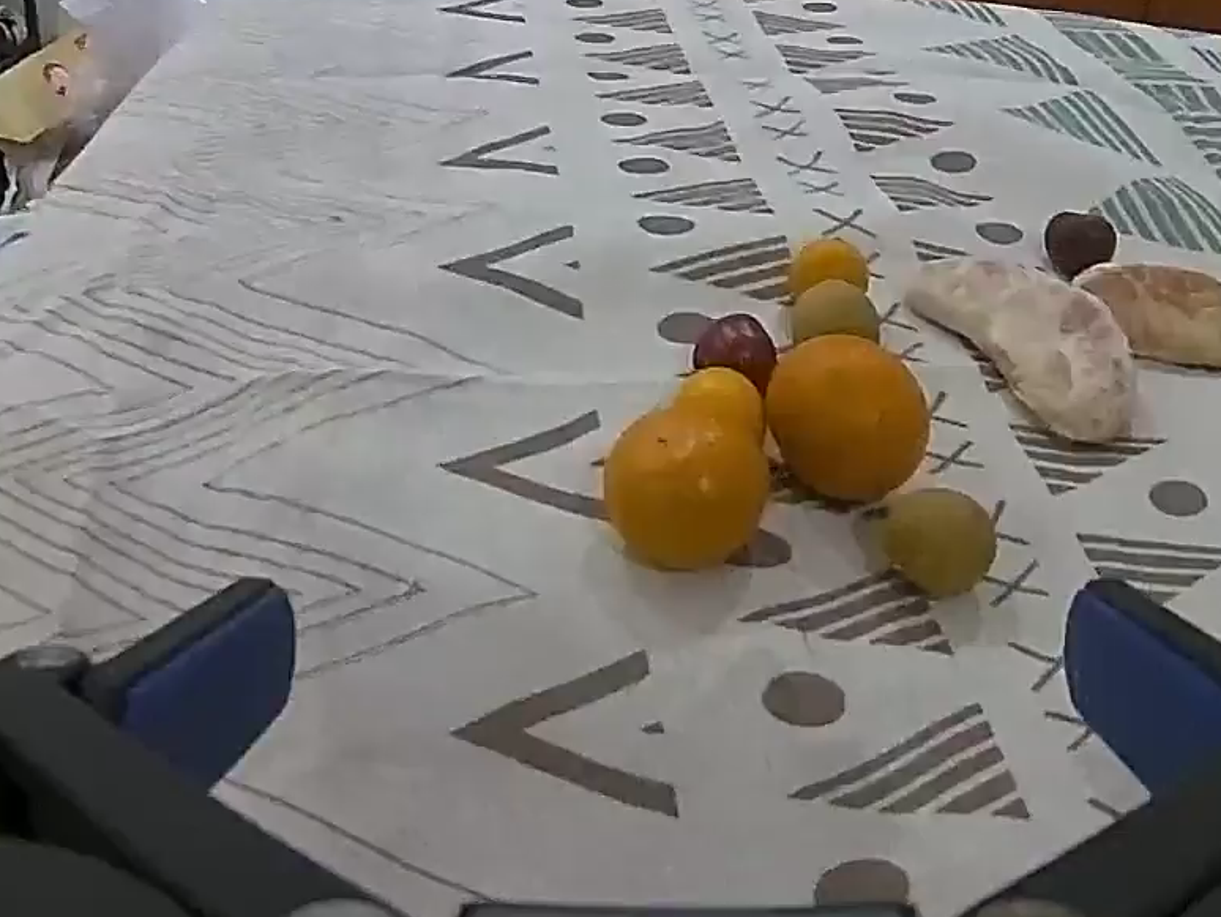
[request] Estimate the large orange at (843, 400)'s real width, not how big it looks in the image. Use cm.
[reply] approx. 4.0cm
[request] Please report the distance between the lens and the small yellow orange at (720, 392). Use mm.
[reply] approx. 293mm
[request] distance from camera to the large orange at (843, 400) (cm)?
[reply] approx. 28.6cm
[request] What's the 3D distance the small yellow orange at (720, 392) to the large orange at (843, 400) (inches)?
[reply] approx. 1.2in
